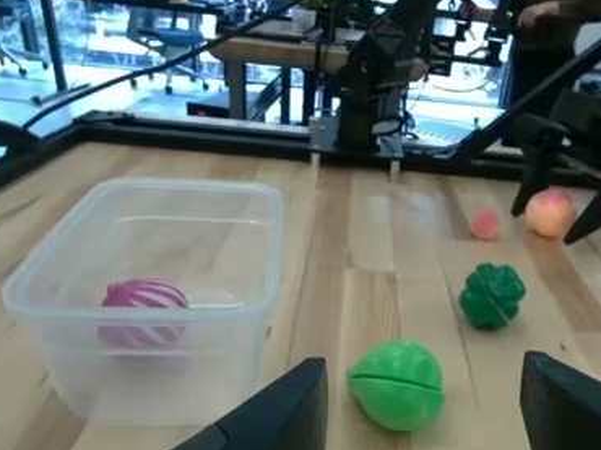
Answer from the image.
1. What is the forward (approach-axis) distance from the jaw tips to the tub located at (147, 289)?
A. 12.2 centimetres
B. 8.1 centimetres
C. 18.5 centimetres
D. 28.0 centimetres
C.
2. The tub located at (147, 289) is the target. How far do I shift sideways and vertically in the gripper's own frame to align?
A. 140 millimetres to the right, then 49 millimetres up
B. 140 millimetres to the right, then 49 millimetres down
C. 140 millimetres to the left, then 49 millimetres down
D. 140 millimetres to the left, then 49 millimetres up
C.
